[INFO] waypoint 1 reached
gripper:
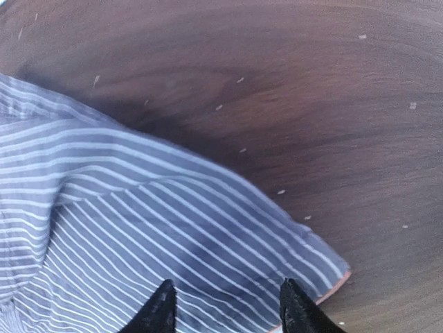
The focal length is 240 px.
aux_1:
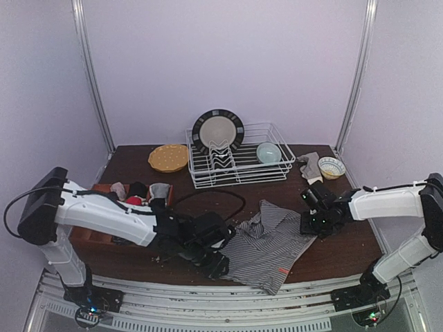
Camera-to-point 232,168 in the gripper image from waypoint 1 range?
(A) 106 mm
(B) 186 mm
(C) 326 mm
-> (A) 106 mm
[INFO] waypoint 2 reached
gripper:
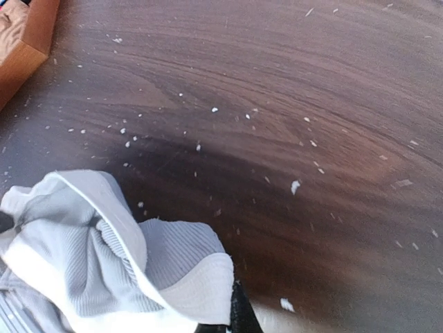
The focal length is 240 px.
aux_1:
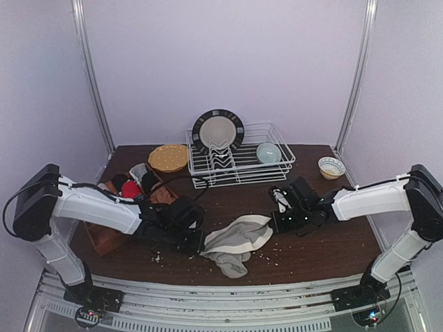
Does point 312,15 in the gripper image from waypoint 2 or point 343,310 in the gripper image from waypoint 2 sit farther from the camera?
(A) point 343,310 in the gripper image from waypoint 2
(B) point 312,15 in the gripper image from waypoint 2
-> (B) point 312,15 in the gripper image from waypoint 2
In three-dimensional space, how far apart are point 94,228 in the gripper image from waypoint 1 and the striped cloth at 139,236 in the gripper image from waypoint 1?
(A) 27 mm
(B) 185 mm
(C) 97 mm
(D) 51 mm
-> (A) 27 mm
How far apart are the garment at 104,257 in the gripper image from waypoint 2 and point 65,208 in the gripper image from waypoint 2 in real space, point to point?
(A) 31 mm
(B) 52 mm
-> (B) 52 mm
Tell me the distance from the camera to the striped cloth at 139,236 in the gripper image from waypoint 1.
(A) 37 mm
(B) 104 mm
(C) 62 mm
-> (B) 104 mm
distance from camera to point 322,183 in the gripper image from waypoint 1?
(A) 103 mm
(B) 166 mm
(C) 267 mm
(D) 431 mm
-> (A) 103 mm
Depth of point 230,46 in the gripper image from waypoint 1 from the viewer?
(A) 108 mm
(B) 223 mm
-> (A) 108 mm
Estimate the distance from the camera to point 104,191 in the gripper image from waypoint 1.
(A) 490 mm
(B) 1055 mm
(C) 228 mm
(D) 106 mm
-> (D) 106 mm
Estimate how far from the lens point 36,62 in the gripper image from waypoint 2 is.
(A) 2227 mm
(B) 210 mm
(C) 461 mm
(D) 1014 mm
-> (B) 210 mm
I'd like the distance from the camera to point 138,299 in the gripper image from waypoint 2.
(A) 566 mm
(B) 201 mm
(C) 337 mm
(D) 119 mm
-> (D) 119 mm
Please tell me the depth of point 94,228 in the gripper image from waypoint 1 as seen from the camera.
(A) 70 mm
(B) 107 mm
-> (B) 107 mm
